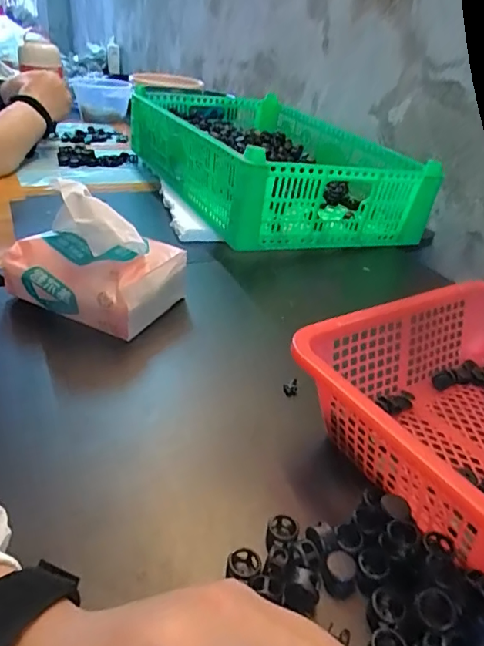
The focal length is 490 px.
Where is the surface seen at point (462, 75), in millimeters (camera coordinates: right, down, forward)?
(299, -336, 656)

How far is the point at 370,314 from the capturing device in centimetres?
34.1

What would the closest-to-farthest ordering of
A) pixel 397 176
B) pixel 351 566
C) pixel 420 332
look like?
pixel 351 566 → pixel 420 332 → pixel 397 176

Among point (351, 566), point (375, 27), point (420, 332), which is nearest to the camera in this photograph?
point (351, 566)

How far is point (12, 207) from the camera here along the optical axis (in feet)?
2.150

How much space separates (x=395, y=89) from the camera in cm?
75.9

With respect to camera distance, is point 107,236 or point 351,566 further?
point 107,236

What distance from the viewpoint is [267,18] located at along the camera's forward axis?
1005mm

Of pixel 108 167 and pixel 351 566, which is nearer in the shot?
pixel 351 566

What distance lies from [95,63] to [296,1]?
1151 millimetres

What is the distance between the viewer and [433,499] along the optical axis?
261 millimetres

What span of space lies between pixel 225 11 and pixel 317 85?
1.522 feet

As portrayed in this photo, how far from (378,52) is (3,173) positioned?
0.630 meters

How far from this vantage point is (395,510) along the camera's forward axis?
0.269 meters

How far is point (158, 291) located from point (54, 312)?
9.5 centimetres

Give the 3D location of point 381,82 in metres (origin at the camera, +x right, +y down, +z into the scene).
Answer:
(0.230, -0.395, 0.795)

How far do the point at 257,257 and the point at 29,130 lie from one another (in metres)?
0.420

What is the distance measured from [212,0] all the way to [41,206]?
0.917m

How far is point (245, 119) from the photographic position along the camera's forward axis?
94.6cm

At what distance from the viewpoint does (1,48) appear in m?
1.602

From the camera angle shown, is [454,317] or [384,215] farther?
[384,215]

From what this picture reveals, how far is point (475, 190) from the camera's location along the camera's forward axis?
657 mm

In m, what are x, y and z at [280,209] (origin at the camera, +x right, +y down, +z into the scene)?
(0.045, -0.131, 0.560)
